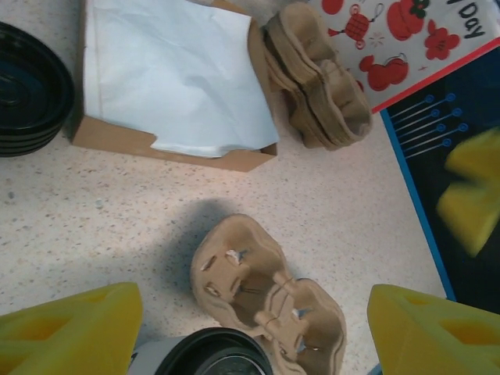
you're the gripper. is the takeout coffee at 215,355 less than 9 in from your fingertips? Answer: yes
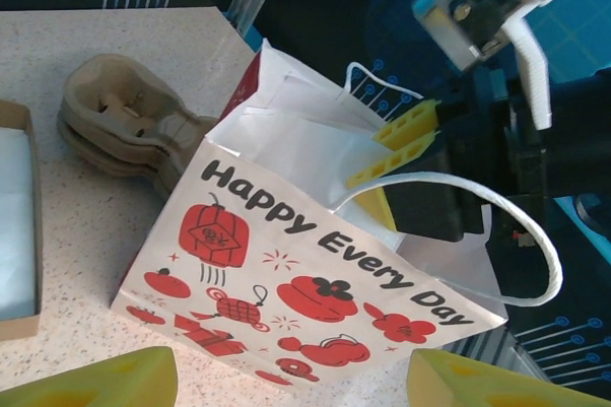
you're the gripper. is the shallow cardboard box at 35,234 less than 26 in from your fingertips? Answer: yes
